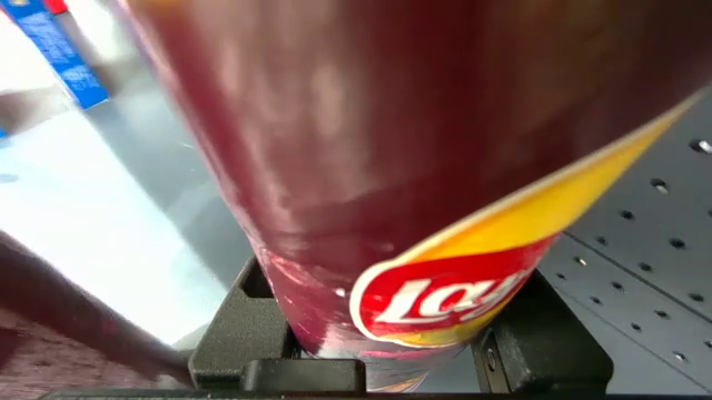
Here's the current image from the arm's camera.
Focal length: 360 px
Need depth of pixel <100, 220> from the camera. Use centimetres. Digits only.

32.0

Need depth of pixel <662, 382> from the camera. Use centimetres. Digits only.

22.6

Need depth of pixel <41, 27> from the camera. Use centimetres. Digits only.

33.2

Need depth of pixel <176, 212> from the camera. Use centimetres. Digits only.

32.5

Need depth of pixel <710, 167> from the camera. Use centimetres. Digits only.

14.8

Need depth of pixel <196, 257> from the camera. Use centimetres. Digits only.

29.7

